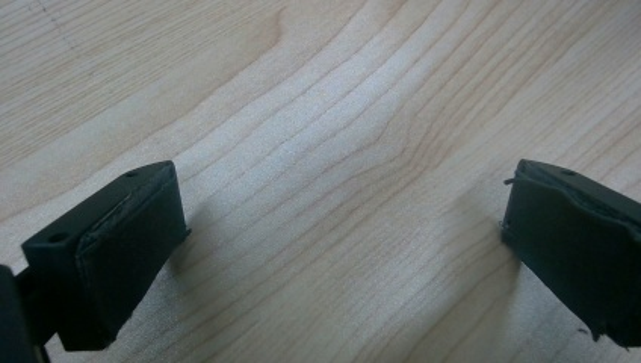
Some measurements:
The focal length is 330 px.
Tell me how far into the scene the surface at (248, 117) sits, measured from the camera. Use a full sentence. Measured from the camera, the surface at (248, 117) is 11.1 cm away.
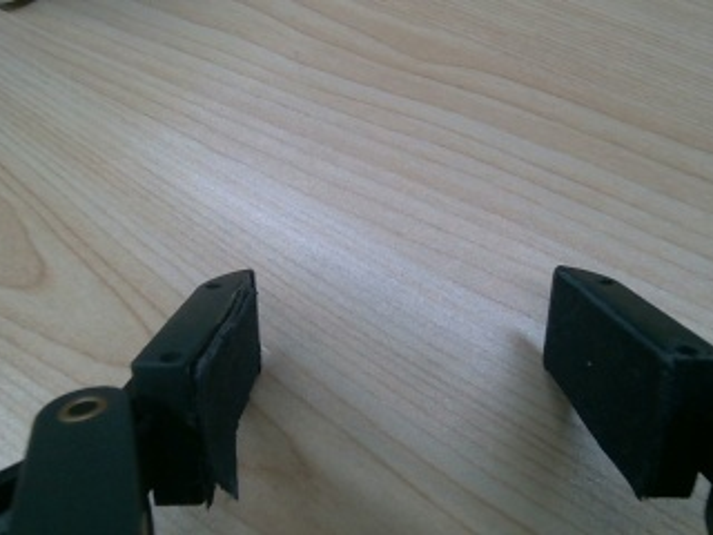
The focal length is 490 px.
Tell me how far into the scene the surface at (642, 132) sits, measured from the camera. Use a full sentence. Measured from the camera, the surface at (642, 132) is 14.5 cm away.
